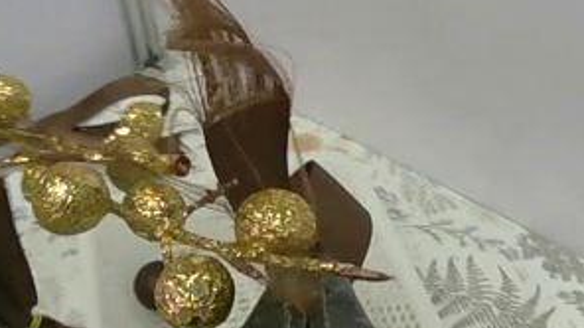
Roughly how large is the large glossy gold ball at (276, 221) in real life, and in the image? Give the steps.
True size ≈ 1.4 cm
Opposite edges: (235, 221), (314, 221)
Apparent size = 314 - 235 = 79 px
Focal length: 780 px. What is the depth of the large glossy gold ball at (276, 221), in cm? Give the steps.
Depth = focal length · true size / apparent size = 780 · 1.4 / 79 = 13.8 cm
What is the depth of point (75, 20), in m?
0.966
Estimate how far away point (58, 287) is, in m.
0.768
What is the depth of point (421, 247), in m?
0.792
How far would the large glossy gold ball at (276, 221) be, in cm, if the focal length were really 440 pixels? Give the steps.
Depth = focal length · true size / apparent size = 440 · 1.4 / 79 = 7.8 cm
